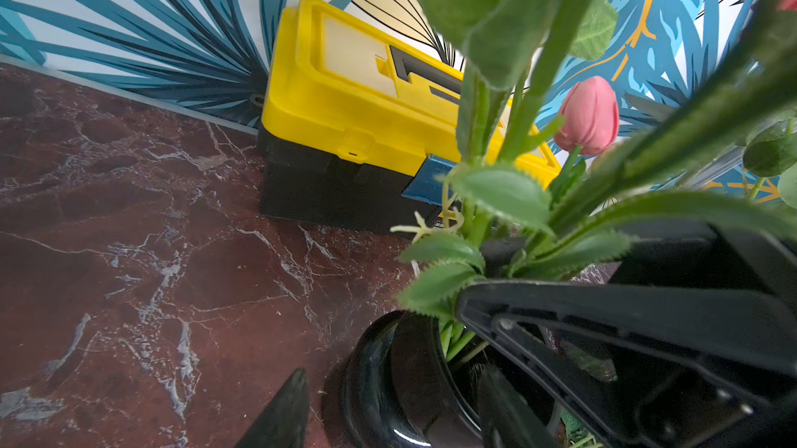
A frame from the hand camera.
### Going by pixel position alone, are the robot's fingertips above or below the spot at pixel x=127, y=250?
below

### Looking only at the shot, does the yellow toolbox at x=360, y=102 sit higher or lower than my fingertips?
higher

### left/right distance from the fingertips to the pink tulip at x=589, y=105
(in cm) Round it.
right: 12 cm

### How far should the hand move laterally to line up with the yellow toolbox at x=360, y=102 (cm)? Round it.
left: 3 cm

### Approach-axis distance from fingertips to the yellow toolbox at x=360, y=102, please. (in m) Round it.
0.20 m

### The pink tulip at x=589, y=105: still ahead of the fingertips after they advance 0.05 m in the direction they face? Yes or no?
yes

